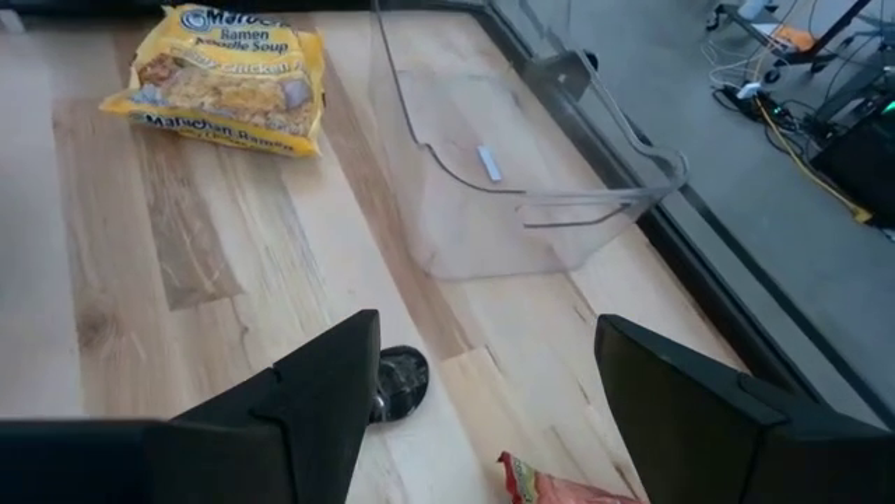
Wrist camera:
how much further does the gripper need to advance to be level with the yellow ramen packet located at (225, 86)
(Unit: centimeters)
Close to 23.3cm.
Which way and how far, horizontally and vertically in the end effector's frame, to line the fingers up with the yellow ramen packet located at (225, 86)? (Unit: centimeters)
Move the gripper 16.3cm left and 5.5cm up.
